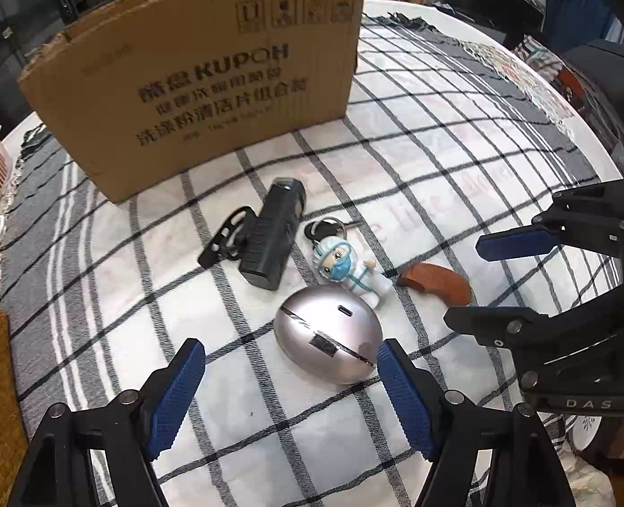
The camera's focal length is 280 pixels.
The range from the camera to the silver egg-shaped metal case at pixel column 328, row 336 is 0.134 m.
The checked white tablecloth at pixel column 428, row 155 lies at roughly 0.230 m from the camera.
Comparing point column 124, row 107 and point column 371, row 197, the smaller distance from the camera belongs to point column 124, row 107.
